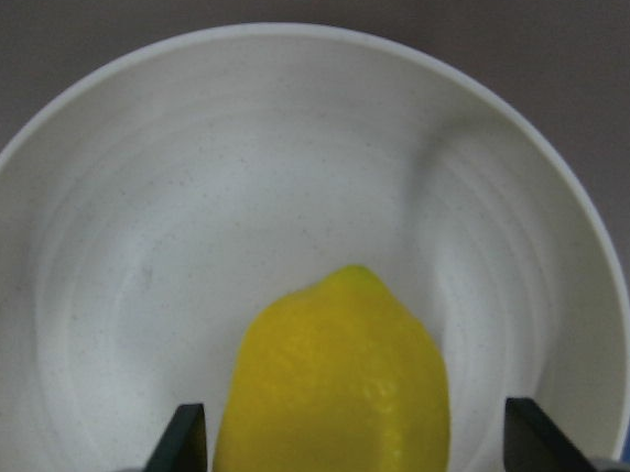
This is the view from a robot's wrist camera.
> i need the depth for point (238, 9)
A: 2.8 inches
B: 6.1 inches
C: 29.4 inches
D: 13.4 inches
B: 6.1 inches
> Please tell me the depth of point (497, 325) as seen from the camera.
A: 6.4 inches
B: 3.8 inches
A: 6.4 inches
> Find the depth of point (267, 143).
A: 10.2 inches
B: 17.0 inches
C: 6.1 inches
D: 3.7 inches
C: 6.1 inches
